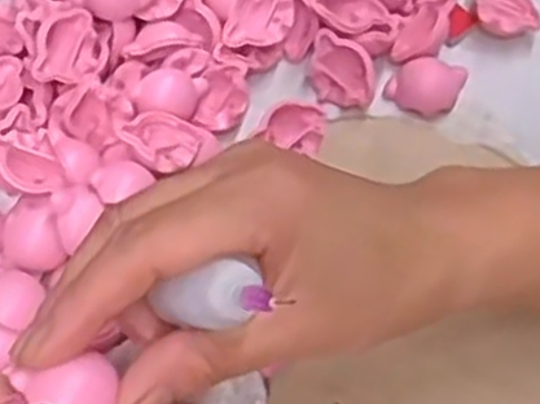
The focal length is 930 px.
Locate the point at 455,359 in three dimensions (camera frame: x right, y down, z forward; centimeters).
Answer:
(7.4, 6.3, 38.0)

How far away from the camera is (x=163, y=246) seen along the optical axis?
0.26 meters

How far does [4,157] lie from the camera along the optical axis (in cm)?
37.6

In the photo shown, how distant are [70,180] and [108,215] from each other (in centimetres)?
11.6

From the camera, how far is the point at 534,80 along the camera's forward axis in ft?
1.42

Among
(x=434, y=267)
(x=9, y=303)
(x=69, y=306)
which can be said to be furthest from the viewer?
(x=9, y=303)

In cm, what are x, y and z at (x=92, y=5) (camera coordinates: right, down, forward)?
(-7.9, -8.7, 40.6)

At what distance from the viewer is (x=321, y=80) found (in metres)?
0.43

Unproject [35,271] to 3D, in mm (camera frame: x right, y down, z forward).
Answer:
(-96, 28, 376)

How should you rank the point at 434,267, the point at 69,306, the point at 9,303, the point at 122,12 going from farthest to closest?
the point at 122,12
the point at 9,303
the point at 434,267
the point at 69,306

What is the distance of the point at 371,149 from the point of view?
427mm

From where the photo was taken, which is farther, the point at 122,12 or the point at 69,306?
the point at 122,12

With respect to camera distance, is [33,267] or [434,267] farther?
[33,267]

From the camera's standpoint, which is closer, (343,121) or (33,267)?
(33,267)

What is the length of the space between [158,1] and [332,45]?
0.08 m

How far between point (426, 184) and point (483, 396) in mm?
104

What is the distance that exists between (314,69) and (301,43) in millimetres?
16

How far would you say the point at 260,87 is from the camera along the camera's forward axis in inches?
17.18

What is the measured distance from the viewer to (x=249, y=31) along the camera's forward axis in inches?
16.45

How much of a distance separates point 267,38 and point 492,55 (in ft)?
0.35

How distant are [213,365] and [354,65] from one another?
194 millimetres

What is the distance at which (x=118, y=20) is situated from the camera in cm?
41.0

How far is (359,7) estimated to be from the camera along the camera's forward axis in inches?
16.78
